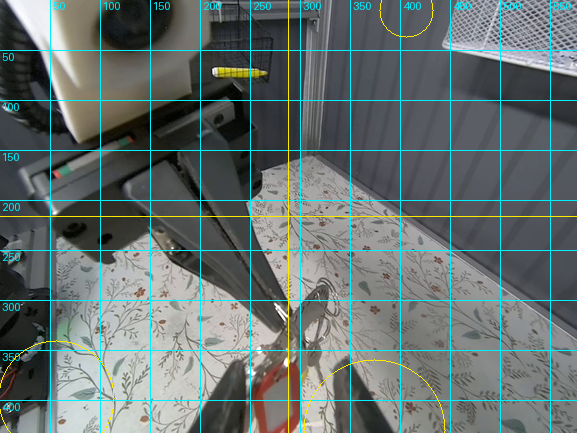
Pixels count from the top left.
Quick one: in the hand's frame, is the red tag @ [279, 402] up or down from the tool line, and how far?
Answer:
1.3 in down
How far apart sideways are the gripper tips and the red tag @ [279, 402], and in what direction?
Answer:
0.2 in left
